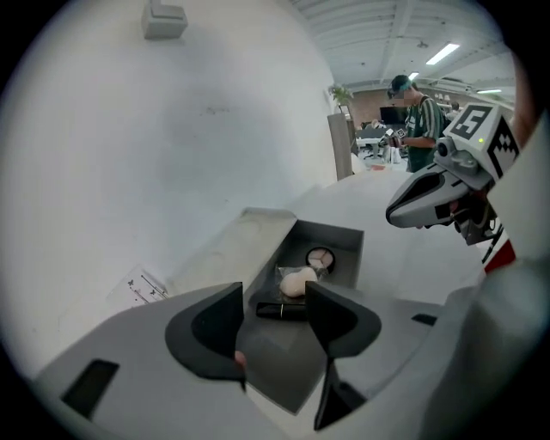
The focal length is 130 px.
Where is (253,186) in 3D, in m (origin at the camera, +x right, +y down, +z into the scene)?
(-0.052, -0.090, 0.330)

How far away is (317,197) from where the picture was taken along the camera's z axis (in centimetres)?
43.7

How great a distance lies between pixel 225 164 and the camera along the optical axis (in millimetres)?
258

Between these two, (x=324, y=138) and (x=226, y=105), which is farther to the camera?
(x=324, y=138)

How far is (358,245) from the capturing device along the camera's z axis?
0.641ft

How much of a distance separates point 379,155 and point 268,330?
4.297 meters

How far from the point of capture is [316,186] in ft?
2.174

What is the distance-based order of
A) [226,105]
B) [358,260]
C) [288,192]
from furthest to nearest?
[288,192] > [226,105] > [358,260]

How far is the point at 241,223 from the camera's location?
0.277m

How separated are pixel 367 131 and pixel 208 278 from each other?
13.659 feet

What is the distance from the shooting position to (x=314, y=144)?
1.964 ft

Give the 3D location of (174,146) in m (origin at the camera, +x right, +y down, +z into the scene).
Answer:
(-0.170, -0.129, 0.173)

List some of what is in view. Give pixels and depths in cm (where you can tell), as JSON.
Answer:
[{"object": "person", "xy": [420, 119]}, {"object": "black tube", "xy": [281, 310], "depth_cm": 15.8}, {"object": "round compact", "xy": [320, 257], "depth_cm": 21.2}]

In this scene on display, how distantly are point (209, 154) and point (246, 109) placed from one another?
6.66 inches

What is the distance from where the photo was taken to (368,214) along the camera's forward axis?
0.284 m

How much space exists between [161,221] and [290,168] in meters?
0.419

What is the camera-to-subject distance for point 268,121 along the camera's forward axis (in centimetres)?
33.6

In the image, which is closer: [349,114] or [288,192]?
[288,192]
